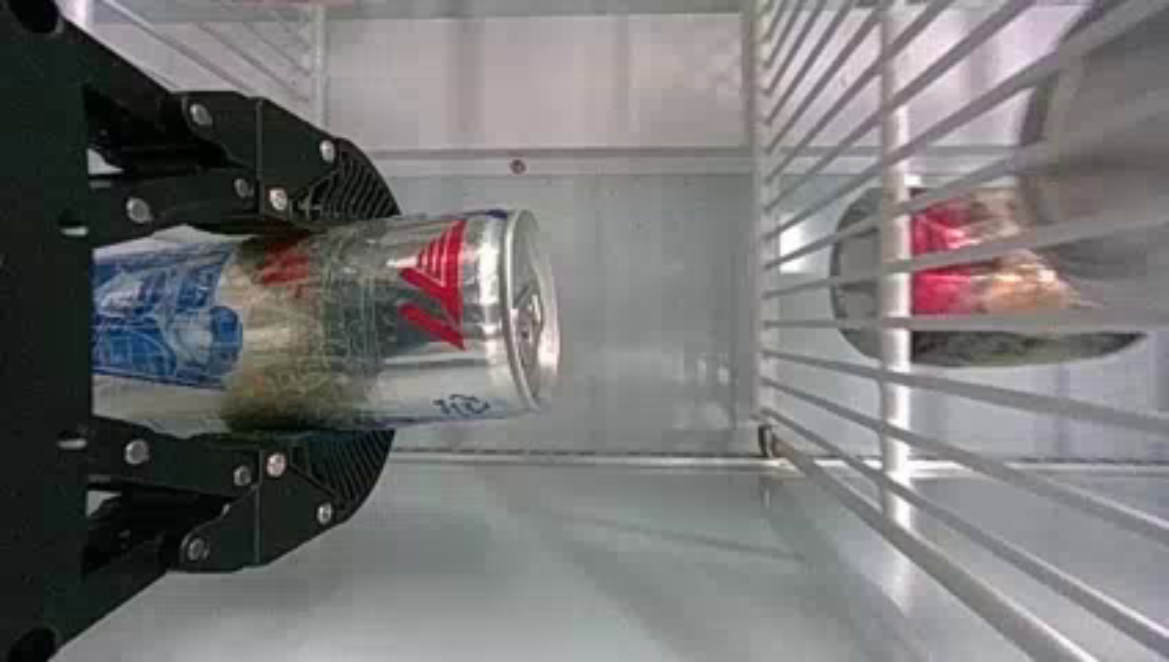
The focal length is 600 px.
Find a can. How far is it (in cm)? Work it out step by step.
Position in the image: (376, 324)
Endpoints: (315, 236), (332, 426)
Size in pixels = √((332 - 315)² + (426 - 236)²) = 191 px
Physical size ≈ 4.8 cm
Distance from the camera = focal length × physical size / size in pixels = 600 × 4.8 / 191 = 15.1 cm
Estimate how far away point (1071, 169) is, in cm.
11.7
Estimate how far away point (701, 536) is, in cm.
23.0
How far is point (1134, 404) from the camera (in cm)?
37.1
